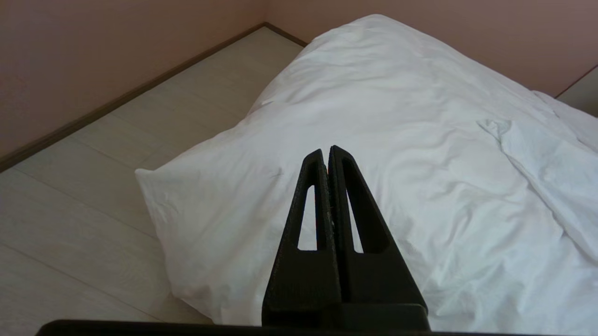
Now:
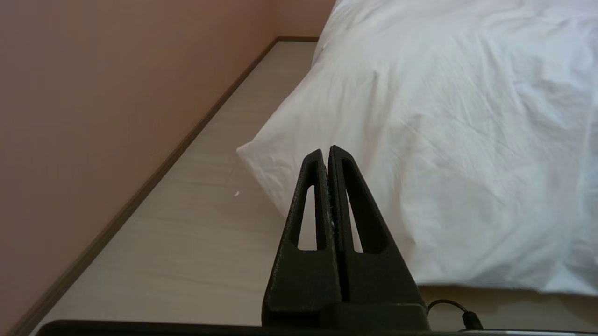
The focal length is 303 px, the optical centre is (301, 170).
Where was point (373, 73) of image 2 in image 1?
[279, 169]
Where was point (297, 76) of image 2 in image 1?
[263, 75]
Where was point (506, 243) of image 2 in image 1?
out of view
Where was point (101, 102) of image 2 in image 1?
[12, 40]
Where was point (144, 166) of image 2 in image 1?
[51, 119]
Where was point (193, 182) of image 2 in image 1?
[101, 154]
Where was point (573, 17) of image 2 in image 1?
[462, 183]
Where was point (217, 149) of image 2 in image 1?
[145, 125]
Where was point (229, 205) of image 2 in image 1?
[128, 194]
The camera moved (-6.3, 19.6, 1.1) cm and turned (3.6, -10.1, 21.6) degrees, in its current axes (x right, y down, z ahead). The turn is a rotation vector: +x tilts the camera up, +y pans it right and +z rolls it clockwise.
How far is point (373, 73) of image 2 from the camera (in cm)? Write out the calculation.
Match in image 1: (279, 169)
Lens distortion: small
With the camera's turn undone = (279, 169) rotated by (-3.6, 10.1, -21.6) degrees = (336, 186)
Disparity in y = 186 − 73 = 113 px
Pixels from centre = 186 − 170 = 16 px
Depth = (focal length × move down − pixels from centre × move ahead) / disparity = (303 × 19.6 − 16 × 1.1) / 113 = (5938.8 − 17.6) / 113 = 5921.2 / 113 = 52.4 cm
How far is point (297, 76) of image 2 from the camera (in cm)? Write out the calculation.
Match in image 1: (263, 75)
Lens distortion: small
With the camera's turn undone = (263, 75) rotated by (-3.6, 10.1, -21.6) degrees = (288, 107)
Disparity in y = 107 − 76 = 31 px
Pixels from centre = 107 − 170 = -63 px
Depth = (focal length × move down − pixels from centre × move ahead) / disparity = (303 × 19.6 − (-63) × 1.1) / 31 = (5938.8 − (-69.3)) / 31 = 6008.1 / 31 = 193.8 cm
